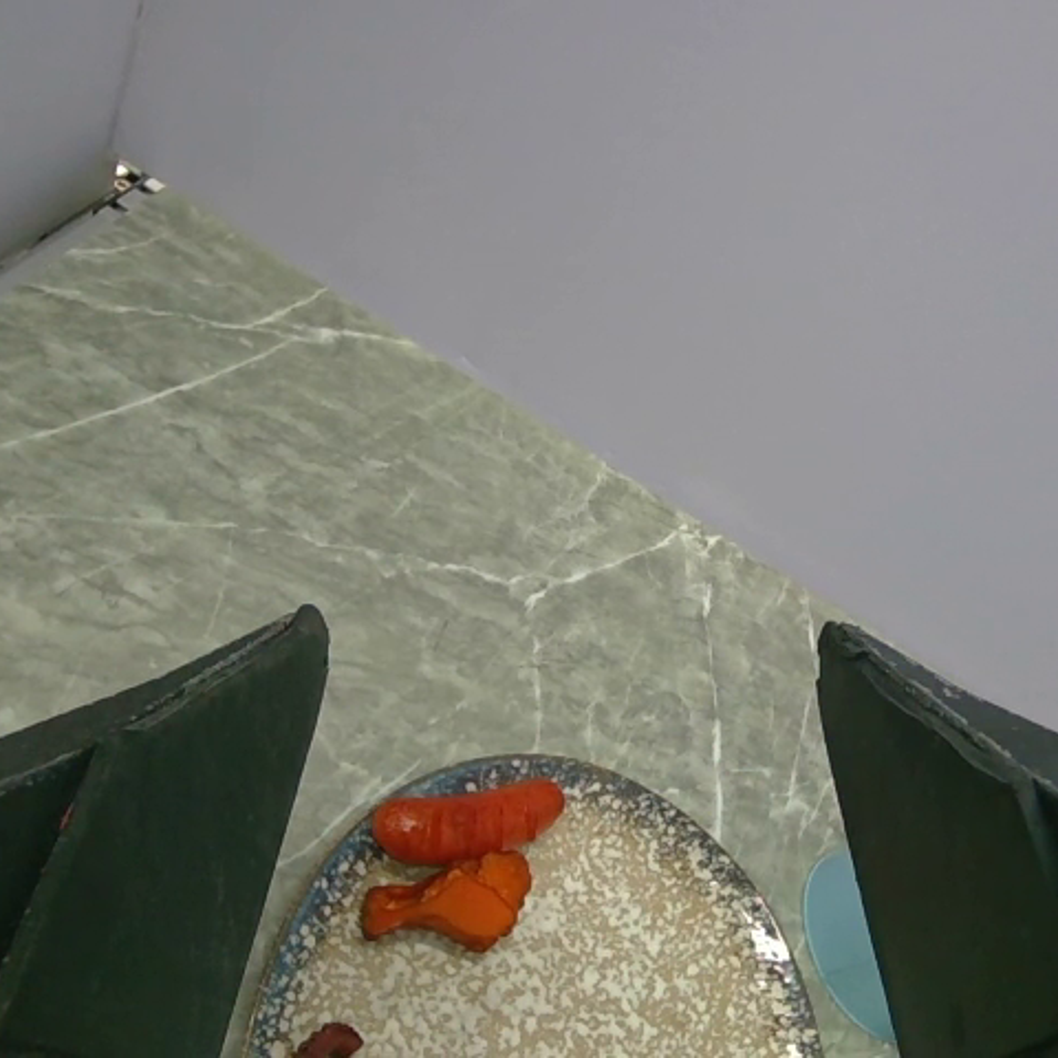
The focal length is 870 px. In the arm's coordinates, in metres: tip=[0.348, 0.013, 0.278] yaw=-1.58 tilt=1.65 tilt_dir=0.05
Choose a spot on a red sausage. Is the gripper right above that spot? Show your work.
Red sausage: at (468, 823)
Spot straight below the gripper: (189, 1017)
Gap right in the picture ~ 0.079 m
Gap up in the picture ~ 0.080 m
Picture right, in the arm's axes = (cos(yaw), sin(yaw)) = (cos(-1.58), sin(-1.58)) = (-0.009, -1.000)
Picture up, in the arm's axes = (-sin(yaw), cos(yaw)) = (1.000, -0.009)
Move = gap right * picture right + gap up * picture up = 0.079 * (-0.009, -1.000) + 0.080 * (1.000, -0.009) = (0.079, -0.080) m
Target = tip + move = (0.348, 0.013) + (0.079, -0.080) = (0.427, -0.067) m
Distance to move = sqrt(0.079**2 + (-0.080)**2) = 0.112 m
Lined up (within 0.02 m)? 0.112 >= 0.02, so no
